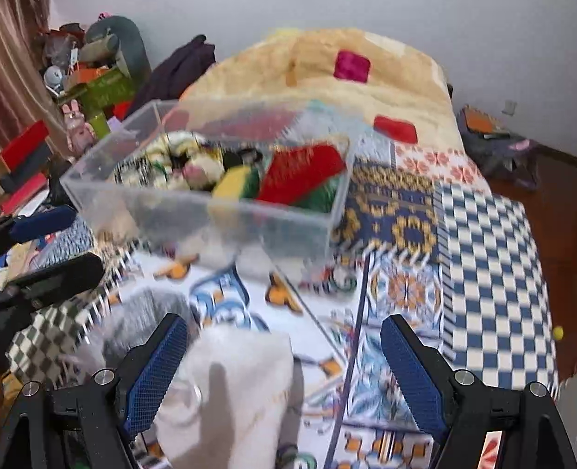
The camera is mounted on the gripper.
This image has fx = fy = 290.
<question>Please report the distance between the lens and the point at (296, 38).</question>
<answer>approx. 636 mm</answer>
<question>Give the pixel coordinates of a red pouch.</question>
<answer>(304, 167)</answer>
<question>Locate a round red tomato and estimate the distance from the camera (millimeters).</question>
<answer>round red tomato not found</answer>
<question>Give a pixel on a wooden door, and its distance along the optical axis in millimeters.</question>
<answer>no wooden door in this image</answer>
